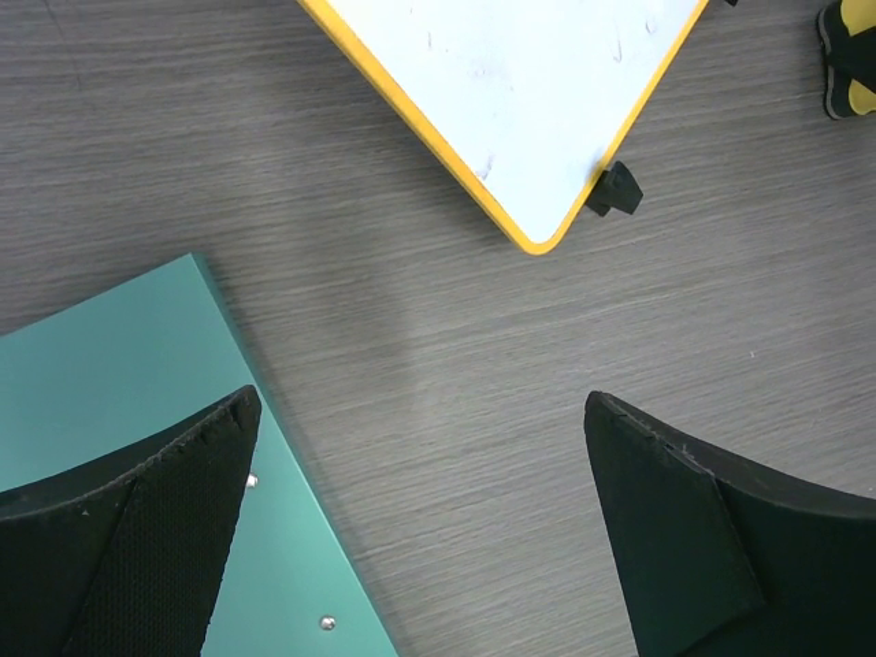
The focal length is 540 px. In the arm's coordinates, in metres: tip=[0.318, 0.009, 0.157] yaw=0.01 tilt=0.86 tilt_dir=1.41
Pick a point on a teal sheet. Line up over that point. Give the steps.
Teal sheet: pixel (111, 370)
Where the gripper would land: (375, 356)
Gap right in the image: about -0.125 m
Gap up in the image: about -0.004 m
Image right, in the arm's axes = (cos(yaw), sin(yaw)) = (cos(0.01), sin(0.01)) = (1.000, 0.010)
Image up, in the arm's axes = (-sin(yaw), cos(yaw)) = (-0.010, 1.000)
Move = gap right * image right + gap up * image up = -0.125 * (1.000, 0.010) + (-0.004) * (-0.010, 1.000) = (-0.125, -0.005) m
Goal = tip + move = (0.318, 0.009) + (-0.125, -0.005) = (0.193, 0.004) m
Length of the move = sqrt((-0.125)^2 + (-0.005)^2) = 0.125 m
Lined up before the move (within 0.02 m)? 0.125 >= 0.02, so no
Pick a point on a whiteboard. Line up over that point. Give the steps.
Whiteboard: pixel (530, 88)
Where the gripper would land: (375, 356)
Gap right in the image: about 0.059 m
Gap up in the image: about 0.120 m
Image right, in the arm's axes = (cos(yaw), sin(yaw)) = (cos(0.01), sin(0.01)) = (1.000, 0.010)
Image up, in the arm's axes = (-sin(yaw), cos(yaw)) = (-0.010, 1.000)
Move = gap right * image right + gap up * image up = 0.059 * (1.000, 0.010) + 0.120 * (-0.010, 1.000) = (0.058, 0.121) m
Goal = tip + move = (0.318, 0.009) + (0.058, 0.121) = (0.376, 0.130) m
Length of the move = sqrt(0.058^2 + 0.121^2) = 0.134 m
Lined up before the move (within 0.02 m)? 0.134 >= 0.02, so no
